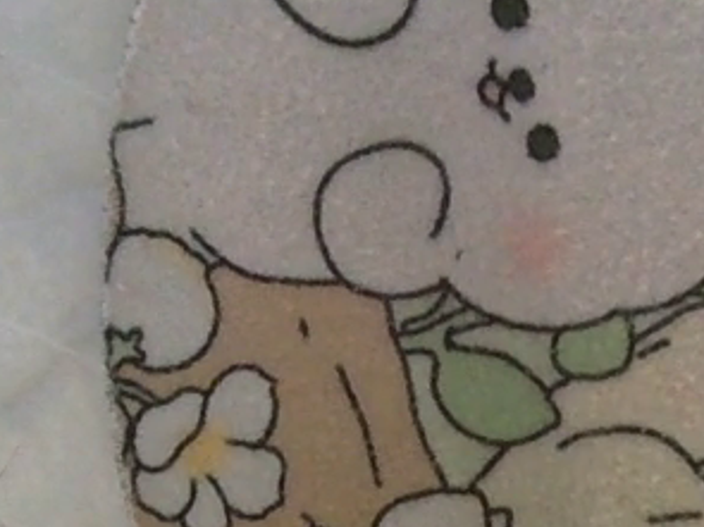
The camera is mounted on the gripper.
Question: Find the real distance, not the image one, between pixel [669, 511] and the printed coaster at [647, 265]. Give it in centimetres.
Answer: The distance separating pixel [669, 511] and the printed coaster at [647, 265] is roughly 2.4 cm.

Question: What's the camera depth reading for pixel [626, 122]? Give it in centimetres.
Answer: Relative to the camera, pixel [626, 122] sits at a depth of 8.2 cm.

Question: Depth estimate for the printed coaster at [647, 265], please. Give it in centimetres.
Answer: The printed coaster at [647, 265] lies at roughly 8.3 cm from the camera.

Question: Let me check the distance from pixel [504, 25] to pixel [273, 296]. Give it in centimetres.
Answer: As the crow flies, pixel [504, 25] to pixel [273, 296] is 3.1 cm.

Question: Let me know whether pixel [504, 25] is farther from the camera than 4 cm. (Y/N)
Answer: Y.

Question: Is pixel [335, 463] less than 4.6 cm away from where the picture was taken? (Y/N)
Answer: N.

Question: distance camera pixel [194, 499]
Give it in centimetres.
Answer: Pixel [194, 499] appears at a camera distance of 8.9 cm.

